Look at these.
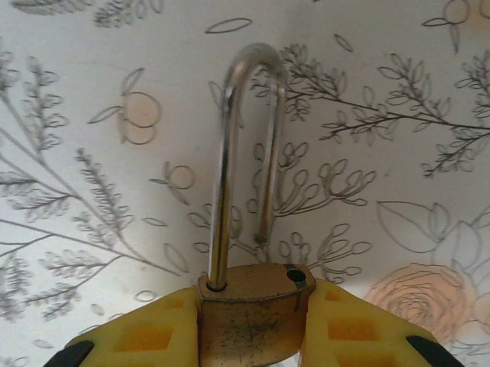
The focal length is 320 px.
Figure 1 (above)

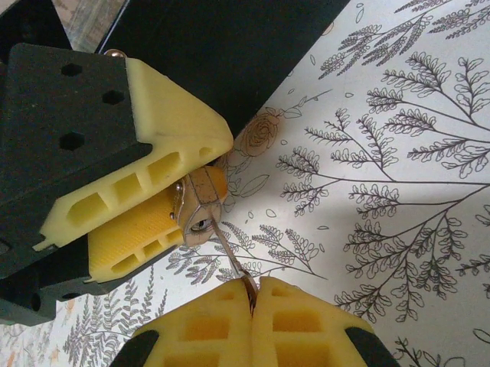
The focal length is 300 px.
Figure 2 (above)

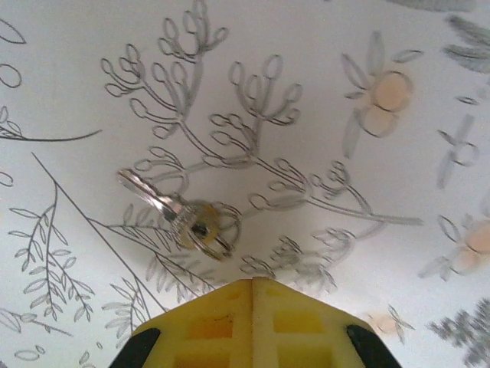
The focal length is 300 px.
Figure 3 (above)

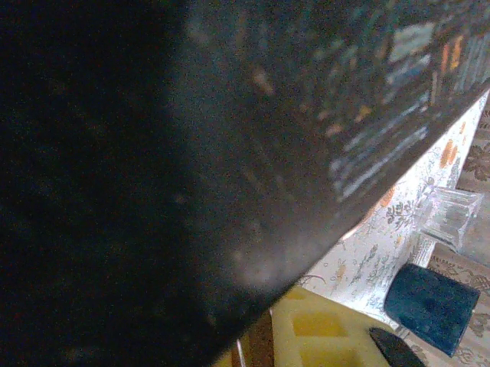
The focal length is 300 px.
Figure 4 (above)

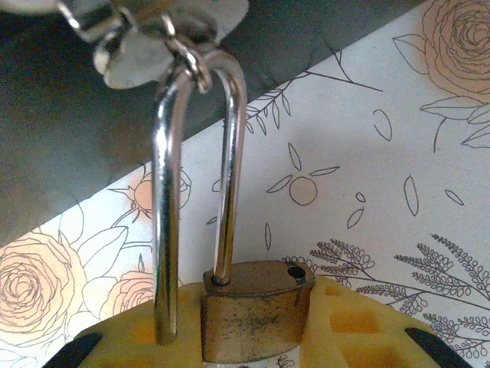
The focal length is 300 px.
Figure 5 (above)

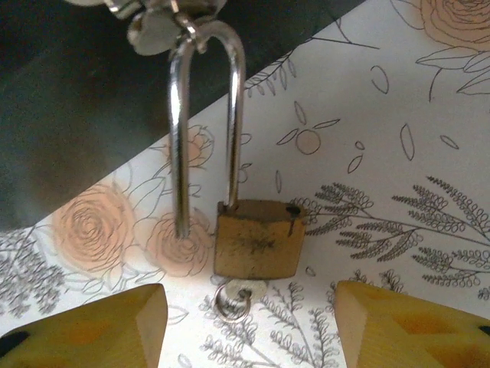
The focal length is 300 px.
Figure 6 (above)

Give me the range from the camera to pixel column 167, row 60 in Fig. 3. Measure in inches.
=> roughly 3.1 inches
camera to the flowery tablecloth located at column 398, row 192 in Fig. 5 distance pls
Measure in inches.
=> roughly 3.8 inches
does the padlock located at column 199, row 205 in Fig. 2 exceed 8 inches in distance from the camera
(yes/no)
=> no
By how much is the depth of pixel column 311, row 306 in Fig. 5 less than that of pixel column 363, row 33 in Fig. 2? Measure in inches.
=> 2.5 inches
